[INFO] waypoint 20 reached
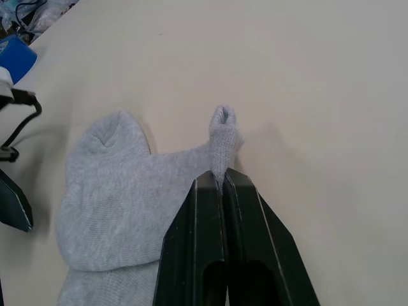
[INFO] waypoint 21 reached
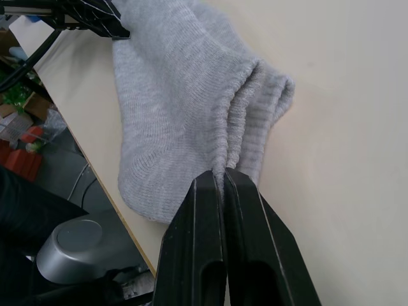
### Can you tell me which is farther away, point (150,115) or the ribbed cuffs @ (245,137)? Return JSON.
{"estimate": "point (150,115)"}

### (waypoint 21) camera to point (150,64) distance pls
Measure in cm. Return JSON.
{"estimate_cm": 17.9}

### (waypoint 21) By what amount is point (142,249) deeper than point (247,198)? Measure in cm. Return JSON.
{"estimate_cm": 5.5}

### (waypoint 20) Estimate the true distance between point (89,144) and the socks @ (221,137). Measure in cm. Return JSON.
{"estimate_cm": 14.5}

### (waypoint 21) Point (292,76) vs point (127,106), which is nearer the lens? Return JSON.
{"estimate": "point (292,76)"}

